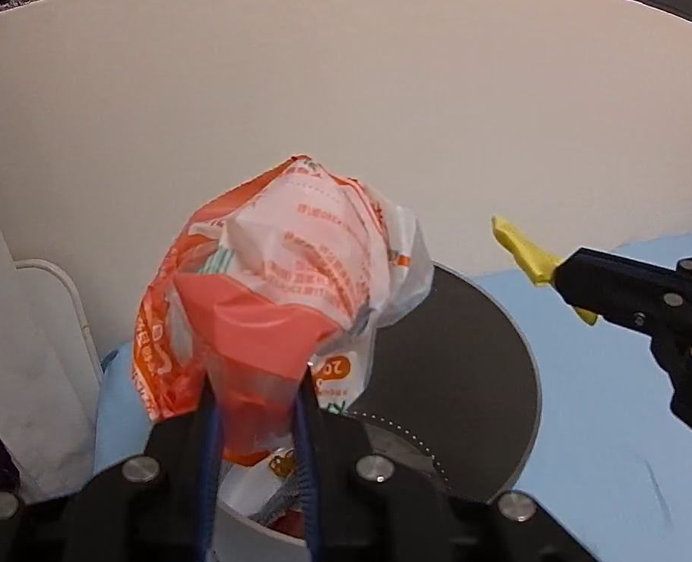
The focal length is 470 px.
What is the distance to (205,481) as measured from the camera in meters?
0.072

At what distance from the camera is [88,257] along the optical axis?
21.37 inches

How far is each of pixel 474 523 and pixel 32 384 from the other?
56.0 centimetres

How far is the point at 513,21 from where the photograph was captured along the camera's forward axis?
526 mm

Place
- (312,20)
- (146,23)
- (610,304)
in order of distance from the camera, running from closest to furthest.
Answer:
1. (610,304)
2. (146,23)
3. (312,20)

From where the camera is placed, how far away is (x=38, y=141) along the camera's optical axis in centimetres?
43.5

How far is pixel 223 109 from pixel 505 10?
1.291 ft

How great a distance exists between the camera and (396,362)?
15.74 inches

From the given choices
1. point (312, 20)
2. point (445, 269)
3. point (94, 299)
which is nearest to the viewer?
point (445, 269)

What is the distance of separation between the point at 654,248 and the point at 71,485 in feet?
3.932

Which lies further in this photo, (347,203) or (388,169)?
(388,169)

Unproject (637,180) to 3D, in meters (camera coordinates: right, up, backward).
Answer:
(0.590, 0.187, -0.778)

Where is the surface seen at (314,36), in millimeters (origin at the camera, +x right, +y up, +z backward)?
(-26, 275, -473)

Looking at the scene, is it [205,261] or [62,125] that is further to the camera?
[62,125]

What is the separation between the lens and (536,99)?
0.607 metres

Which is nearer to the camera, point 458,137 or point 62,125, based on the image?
point 62,125

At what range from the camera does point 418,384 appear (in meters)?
0.396

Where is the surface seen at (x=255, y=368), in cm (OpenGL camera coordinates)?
(-1.9, -1.9, -9.8)

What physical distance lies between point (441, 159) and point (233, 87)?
29.7 cm

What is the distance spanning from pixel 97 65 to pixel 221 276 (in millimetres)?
455

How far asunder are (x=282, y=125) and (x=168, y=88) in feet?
0.464

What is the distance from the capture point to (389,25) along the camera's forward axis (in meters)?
0.490

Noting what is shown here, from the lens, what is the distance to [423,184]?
0.636 meters
